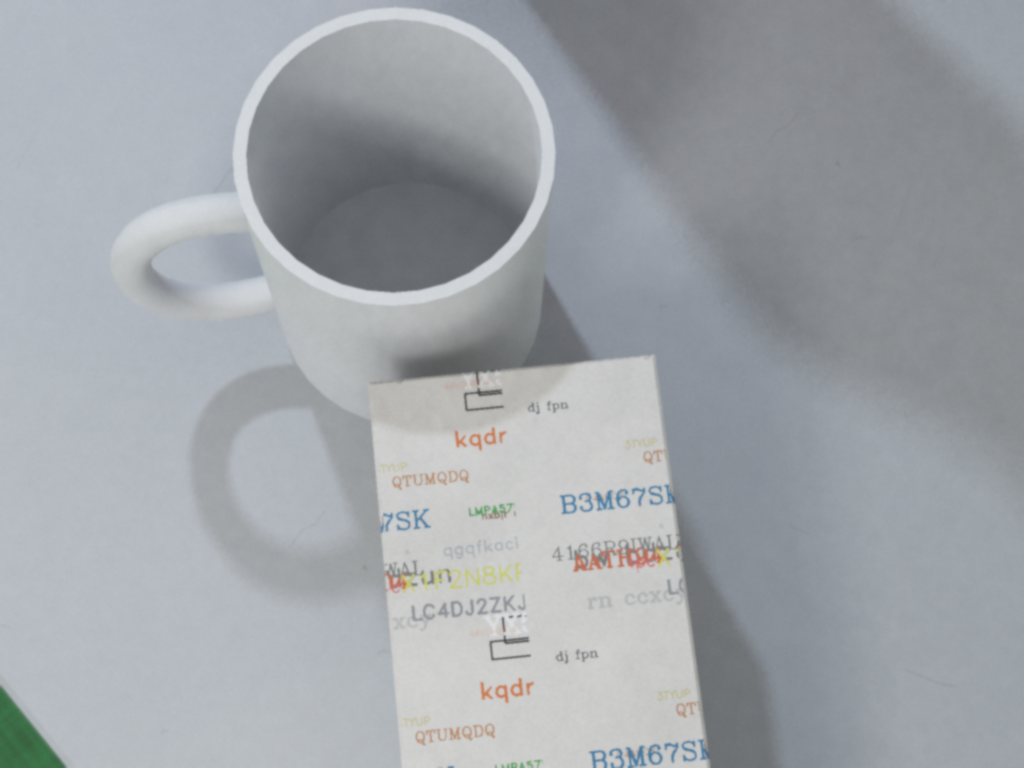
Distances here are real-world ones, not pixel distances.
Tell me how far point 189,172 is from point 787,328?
177 mm

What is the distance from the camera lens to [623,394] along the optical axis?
0.440 m

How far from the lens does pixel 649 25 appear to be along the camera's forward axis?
55.3cm

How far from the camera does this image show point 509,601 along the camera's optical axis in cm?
42.5

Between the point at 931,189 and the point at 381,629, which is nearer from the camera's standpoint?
the point at 381,629

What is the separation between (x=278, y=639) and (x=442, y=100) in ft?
0.492

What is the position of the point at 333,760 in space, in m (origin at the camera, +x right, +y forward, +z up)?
(-0.047, 0.491, -0.099)

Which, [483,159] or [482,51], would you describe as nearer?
[482,51]

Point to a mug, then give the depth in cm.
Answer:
[376,205], 53.1 cm

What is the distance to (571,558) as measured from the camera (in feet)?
1.406

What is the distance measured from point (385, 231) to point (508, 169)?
54 mm

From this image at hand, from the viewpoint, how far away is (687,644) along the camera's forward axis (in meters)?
0.423

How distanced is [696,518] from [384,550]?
115mm

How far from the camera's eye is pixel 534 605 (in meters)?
0.425

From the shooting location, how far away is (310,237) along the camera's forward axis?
52.8 centimetres

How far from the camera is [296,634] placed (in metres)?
0.500

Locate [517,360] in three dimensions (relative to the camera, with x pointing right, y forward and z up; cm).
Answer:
(0.2, 51.0, 0.6)
